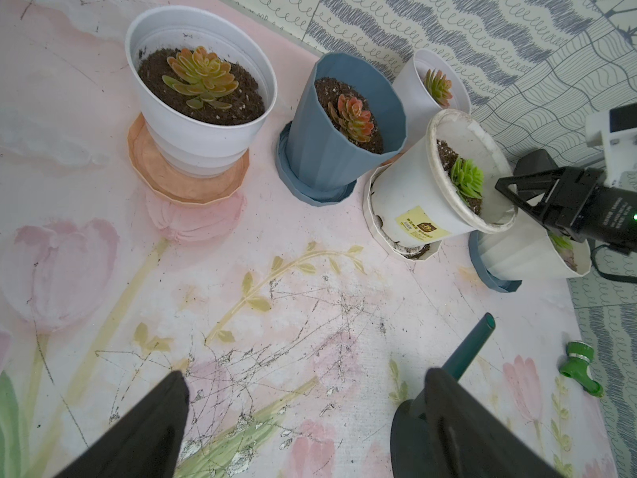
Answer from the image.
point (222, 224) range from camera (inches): 13
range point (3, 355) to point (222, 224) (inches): 8
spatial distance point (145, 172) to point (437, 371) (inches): 13
